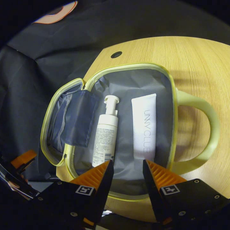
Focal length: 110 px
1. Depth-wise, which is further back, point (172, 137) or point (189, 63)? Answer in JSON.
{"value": "point (189, 63)"}
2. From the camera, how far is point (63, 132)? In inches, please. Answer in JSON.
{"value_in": 11.5}
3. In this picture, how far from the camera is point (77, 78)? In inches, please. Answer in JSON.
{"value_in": 11.9}
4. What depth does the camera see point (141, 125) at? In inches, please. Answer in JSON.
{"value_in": 7.9}
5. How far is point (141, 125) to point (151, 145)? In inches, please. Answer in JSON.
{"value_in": 2.0}
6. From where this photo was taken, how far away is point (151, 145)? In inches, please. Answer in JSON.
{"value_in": 7.0}
